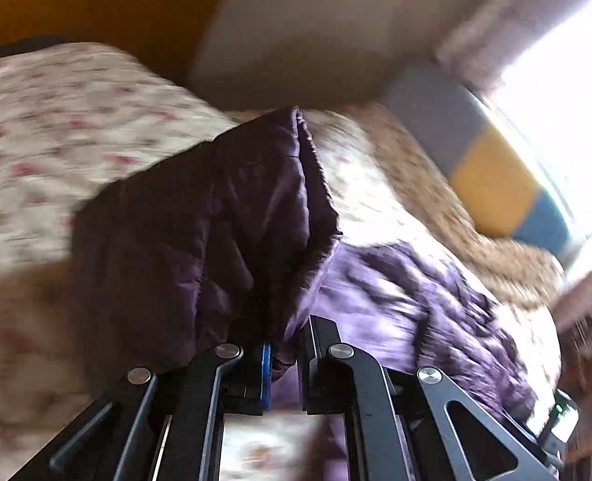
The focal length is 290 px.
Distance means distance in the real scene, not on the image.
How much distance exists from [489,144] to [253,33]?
1.17 m

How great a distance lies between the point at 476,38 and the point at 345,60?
1.952ft

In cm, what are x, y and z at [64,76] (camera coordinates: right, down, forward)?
(-35.9, -25.2, 27.8)

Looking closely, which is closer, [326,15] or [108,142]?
[108,142]

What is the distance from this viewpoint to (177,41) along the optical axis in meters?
1.05

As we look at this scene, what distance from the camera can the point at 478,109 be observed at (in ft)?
2.63

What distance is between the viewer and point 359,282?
288mm

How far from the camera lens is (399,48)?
0.95m

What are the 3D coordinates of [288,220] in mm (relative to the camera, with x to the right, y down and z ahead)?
(-3, -7, 107)

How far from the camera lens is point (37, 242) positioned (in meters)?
0.16

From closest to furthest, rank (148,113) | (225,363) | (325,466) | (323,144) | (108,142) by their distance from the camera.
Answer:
1. (225,363)
2. (325,466)
3. (108,142)
4. (148,113)
5. (323,144)

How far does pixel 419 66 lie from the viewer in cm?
79.3

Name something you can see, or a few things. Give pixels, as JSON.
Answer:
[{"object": "jacket", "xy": [210, 232]}, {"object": "wooden wardrobe", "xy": [66, 1]}]

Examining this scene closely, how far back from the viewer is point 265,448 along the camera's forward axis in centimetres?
16.4

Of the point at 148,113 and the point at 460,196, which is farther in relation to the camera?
the point at 460,196

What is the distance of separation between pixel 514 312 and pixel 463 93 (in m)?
0.89

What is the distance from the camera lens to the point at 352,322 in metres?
0.25

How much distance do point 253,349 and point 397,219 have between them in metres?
0.61
